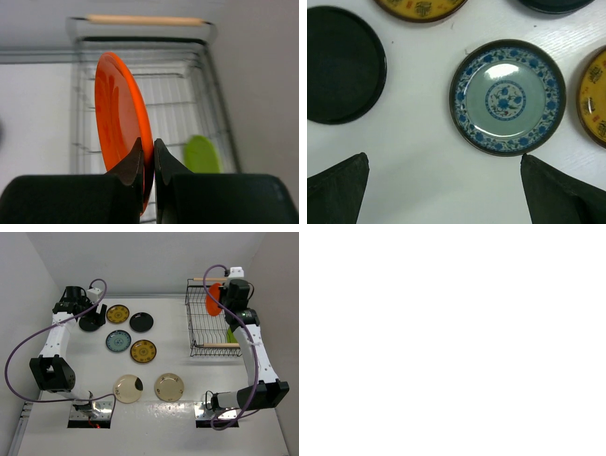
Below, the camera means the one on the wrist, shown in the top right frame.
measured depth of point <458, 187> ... 37 cm
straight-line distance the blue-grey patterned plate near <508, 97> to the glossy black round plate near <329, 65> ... 24 cm
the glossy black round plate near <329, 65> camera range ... 35 cm
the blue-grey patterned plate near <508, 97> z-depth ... 35 cm
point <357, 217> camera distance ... 13 cm
